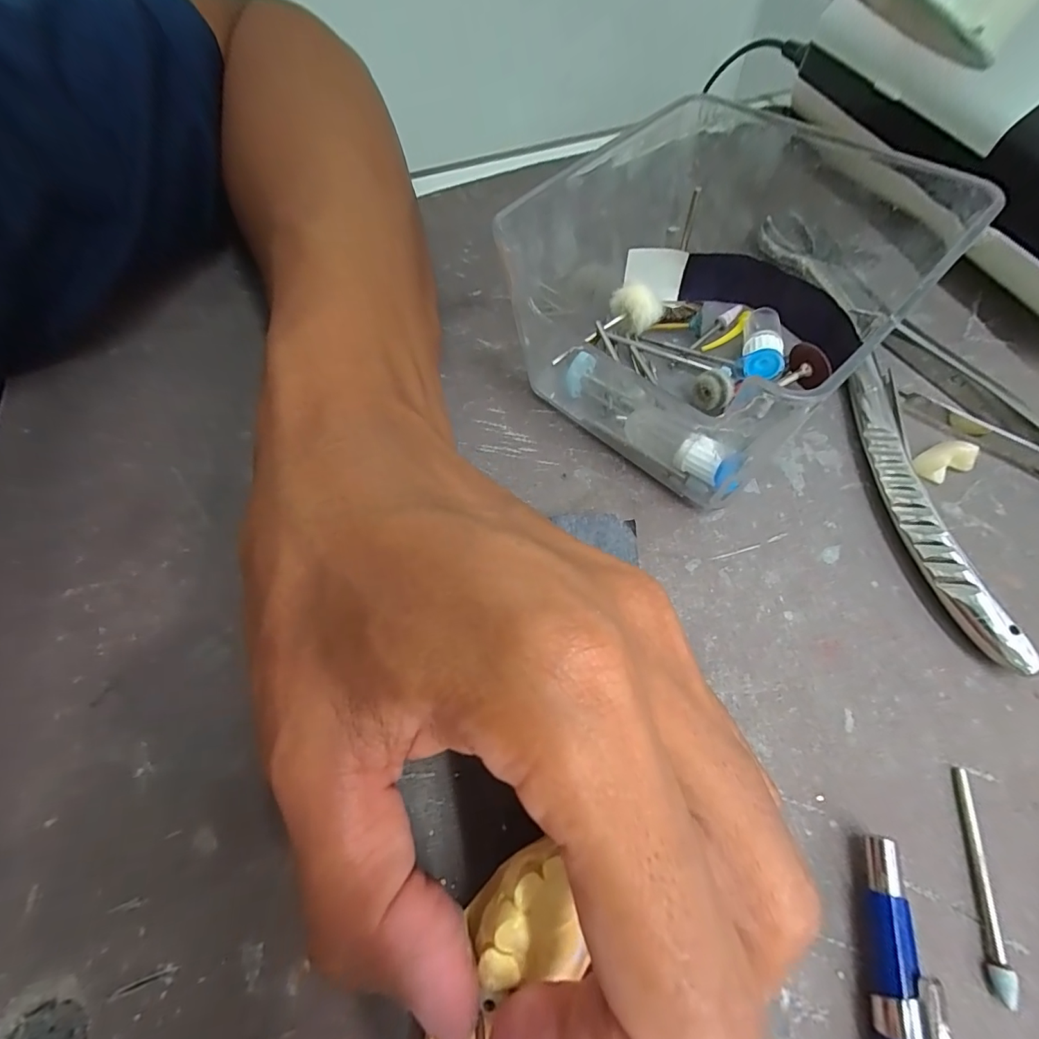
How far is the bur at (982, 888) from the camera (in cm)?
10.3
